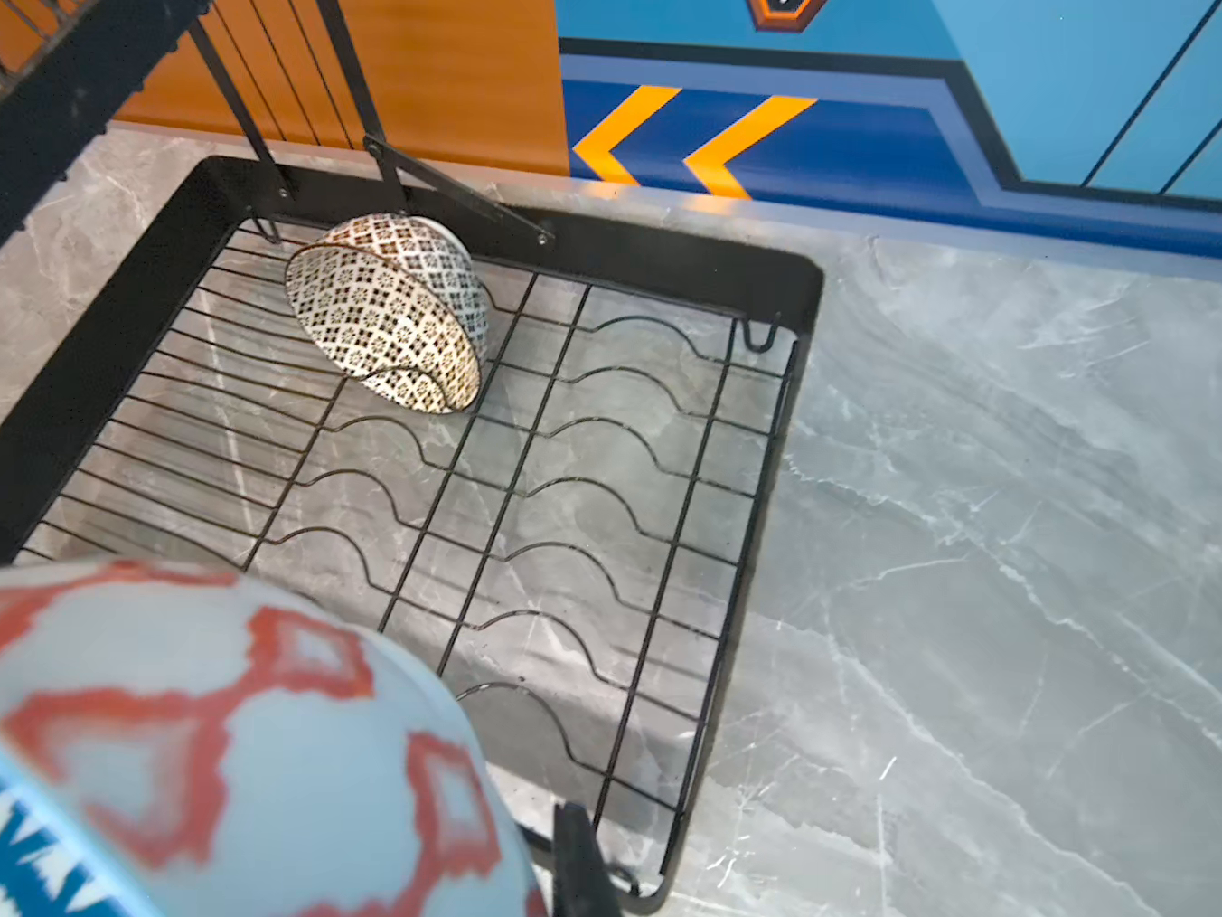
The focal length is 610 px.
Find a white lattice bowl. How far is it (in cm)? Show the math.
Location: (383, 289)
Edges: (356, 219), (433, 412)
Size in pixels = sqrt((433 - 356)^2 + (412 - 219)^2) = 208 px
Real size ≈ 11.4 cm
Distance from the camera = focal length * real size / size in pixels = 610 * 11.4 / 208 = 33.4 cm
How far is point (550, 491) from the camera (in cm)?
34.5
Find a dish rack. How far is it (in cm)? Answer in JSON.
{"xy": [534, 534], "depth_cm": 33.8}
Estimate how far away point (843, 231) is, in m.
0.391
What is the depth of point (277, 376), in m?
0.416
